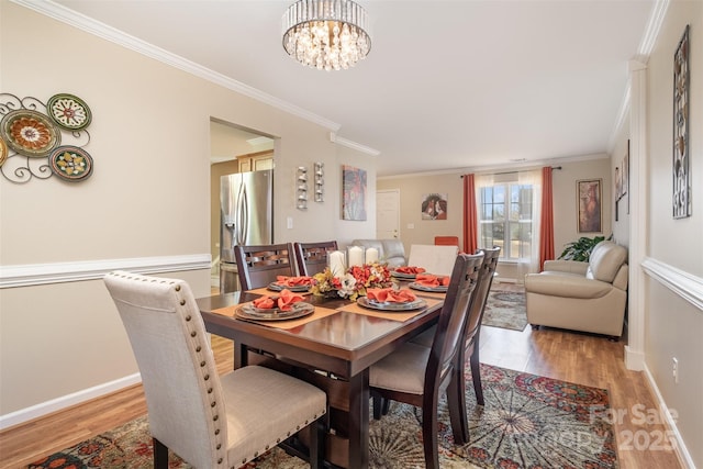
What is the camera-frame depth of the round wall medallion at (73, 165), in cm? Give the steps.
Edges: (48, 163), (93, 163)
Physical span parallel to the image plane ≈ 28.3 cm
Span in pixels = 93 - 48 = 45 px
Focal length ≈ 340 px
Distance from the camera = focal length · physical span / span in pixels = 340 · 28.3 / 45 = 213.8 cm
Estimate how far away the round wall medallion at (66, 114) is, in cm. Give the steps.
Edges: (47, 112), (91, 112)
Physical span parallel to the image plane ≈ 27.4 cm
Span in pixels = 91 - 47 = 44 px
Distance from the camera = focal length · physical span / span in pixels = 340 · 27.4 / 44 = 211.7 cm
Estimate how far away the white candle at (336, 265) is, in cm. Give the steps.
Edges: (336, 250), (336, 277)
Physical span parallel to the image plane ≈ 13.6 cm
Span in pixels = 277 - 250 = 27 px
Distance from the camera = focal length · physical span / span in pixels = 340 · 13.6 / 27 = 171.3 cm
